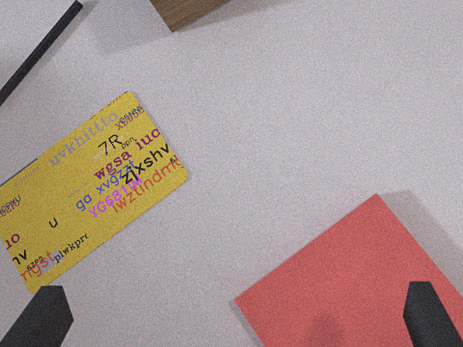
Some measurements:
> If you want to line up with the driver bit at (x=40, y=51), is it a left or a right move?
Left.
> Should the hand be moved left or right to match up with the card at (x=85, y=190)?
Left.
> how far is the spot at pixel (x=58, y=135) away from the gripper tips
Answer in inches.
5.3 inches.
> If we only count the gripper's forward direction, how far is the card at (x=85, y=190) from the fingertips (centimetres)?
7.7 centimetres.
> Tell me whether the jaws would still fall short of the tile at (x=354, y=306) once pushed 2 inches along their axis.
No.
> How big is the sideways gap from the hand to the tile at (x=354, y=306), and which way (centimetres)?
4.1 centimetres right.
